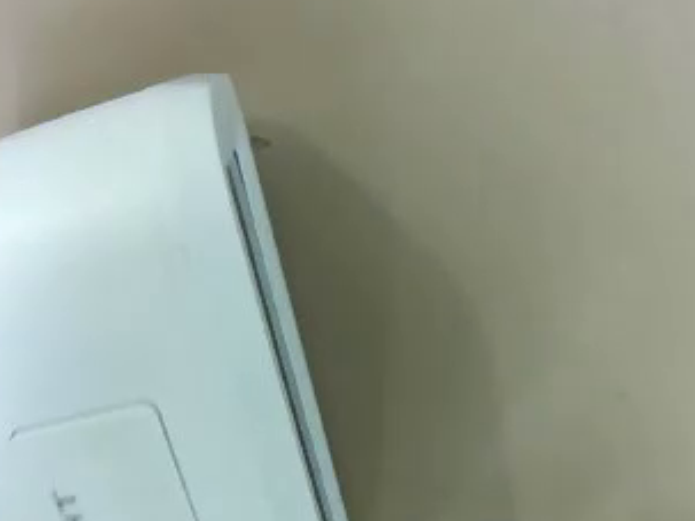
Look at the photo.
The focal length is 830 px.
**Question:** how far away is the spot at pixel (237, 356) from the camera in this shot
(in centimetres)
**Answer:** 10.1 cm.

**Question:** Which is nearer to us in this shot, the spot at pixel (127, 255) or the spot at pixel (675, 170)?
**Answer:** The spot at pixel (127, 255).

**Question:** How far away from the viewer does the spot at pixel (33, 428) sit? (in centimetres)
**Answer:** 10.0 cm.

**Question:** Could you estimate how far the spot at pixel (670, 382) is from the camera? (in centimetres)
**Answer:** 19.1 cm.

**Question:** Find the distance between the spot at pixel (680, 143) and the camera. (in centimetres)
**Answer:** 17.6 cm.

